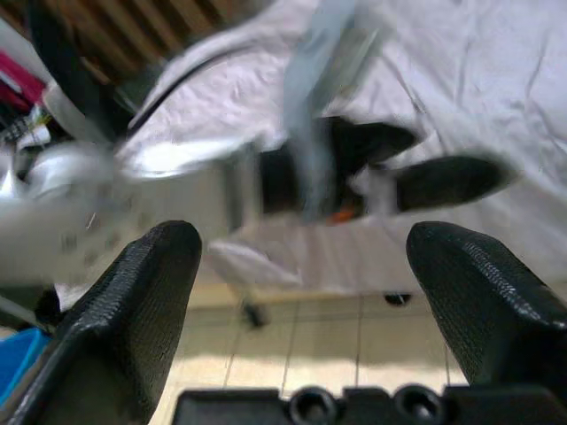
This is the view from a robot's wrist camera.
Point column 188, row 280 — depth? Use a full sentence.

In camera coordinates, point column 188, row 280 has a depth of 9.4 cm.

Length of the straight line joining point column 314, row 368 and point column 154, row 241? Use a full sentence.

The vector from point column 314, row 368 to point column 154, row 241 has a length of 88.2 cm.

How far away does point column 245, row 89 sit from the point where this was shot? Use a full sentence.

Point column 245, row 89 appears at a camera distance of 94.0 cm.

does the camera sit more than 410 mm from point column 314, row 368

Yes

